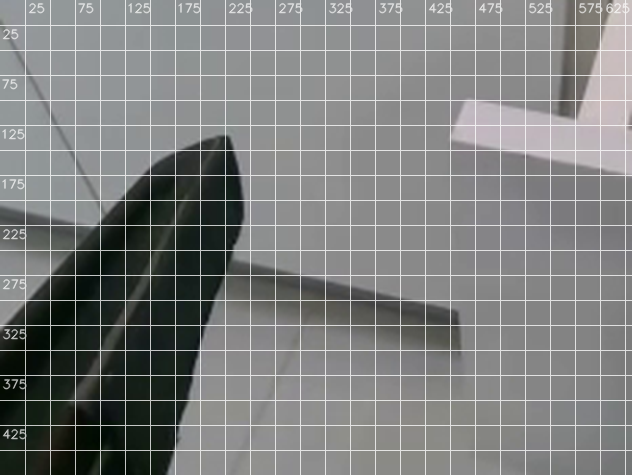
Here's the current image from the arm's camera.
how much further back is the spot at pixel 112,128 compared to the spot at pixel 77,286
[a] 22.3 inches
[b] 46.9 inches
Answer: a
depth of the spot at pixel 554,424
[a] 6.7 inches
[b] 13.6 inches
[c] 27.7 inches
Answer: b
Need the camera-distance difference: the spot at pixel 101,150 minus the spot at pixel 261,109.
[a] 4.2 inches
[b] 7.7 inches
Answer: a
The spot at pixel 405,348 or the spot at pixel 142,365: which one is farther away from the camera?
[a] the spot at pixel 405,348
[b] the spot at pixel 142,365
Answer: a
